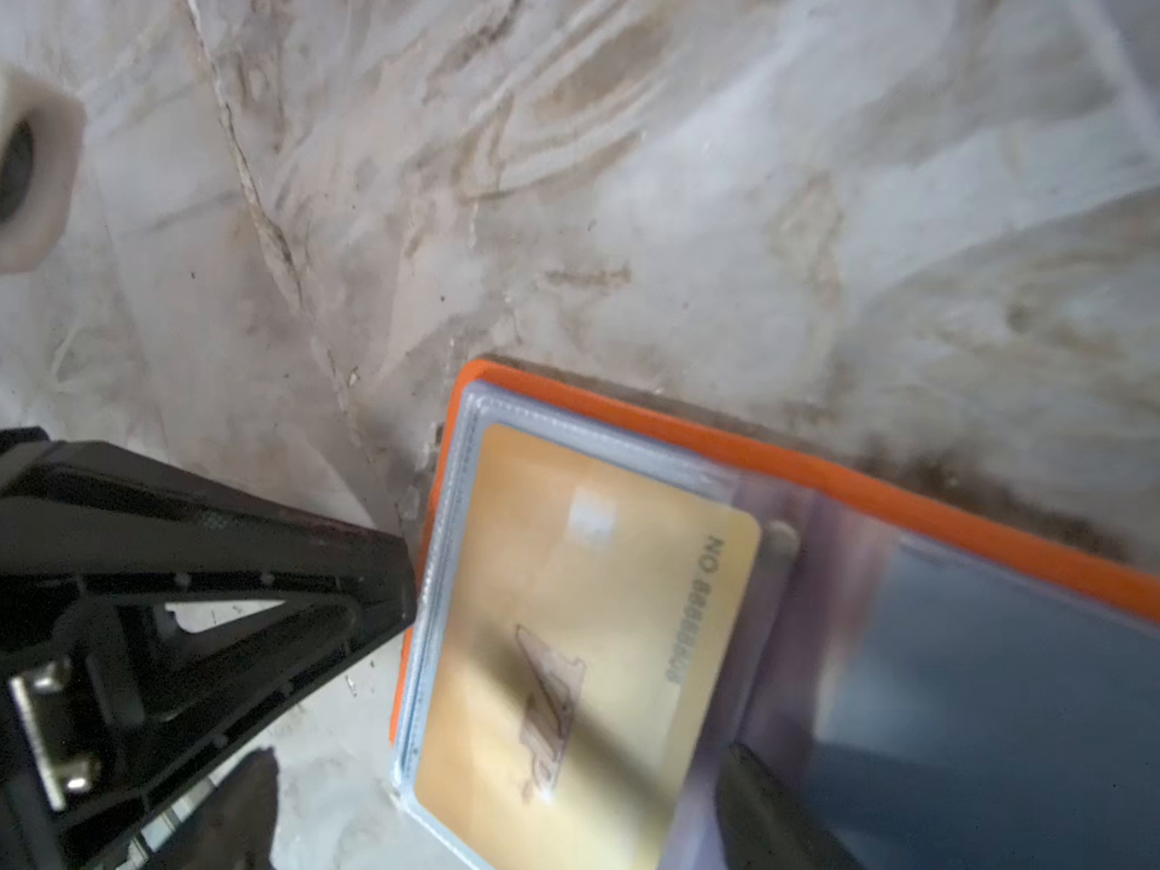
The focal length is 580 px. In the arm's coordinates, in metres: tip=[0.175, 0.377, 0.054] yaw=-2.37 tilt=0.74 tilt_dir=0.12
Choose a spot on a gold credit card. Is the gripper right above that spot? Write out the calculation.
Gold credit card: pixel (603, 564)
Where the gripper would land: (555, 727)
Error right in the image ≈ 0.010 m
Error up in the image ≈ 0.031 m
Image right, in the arm's axes = (cos(yaw), sin(yaw)) = (cos(-2.37), sin(-2.37)) = (-0.717, -0.697)
Image up, in the arm's axes = (-sin(yaw), cos(yaw)) = (0.697, -0.717)
Move = error right * image right + error up * image up = 0.010 * (-0.717, -0.697) + 0.031 * (0.697, -0.717) = (0.014, -0.029) m
Goal = tip + move = (0.175, 0.377) + (0.014, -0.029) = (0.189, 0.348) m
Distance to move = sqrt(0.014^2 + (-0.029)^2) = 0.032 m
Lined up (within 0.02 m)? 0.032 >= 0.02, so no
